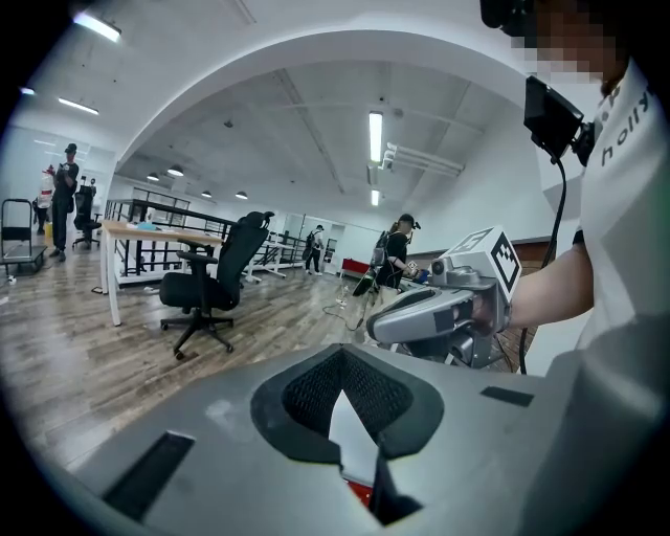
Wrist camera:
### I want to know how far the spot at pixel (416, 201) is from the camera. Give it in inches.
Maybe 172.9 in.

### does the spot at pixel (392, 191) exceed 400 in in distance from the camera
No.

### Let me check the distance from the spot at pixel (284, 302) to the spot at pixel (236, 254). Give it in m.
Around 1.323 m, point to point.

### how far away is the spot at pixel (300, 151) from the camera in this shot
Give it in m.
Close to 3.608 m.

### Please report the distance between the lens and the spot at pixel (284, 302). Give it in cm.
Somewhere near 233.0 cm.

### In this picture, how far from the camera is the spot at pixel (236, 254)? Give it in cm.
Roughly 116.3 cm from the viewpoint.

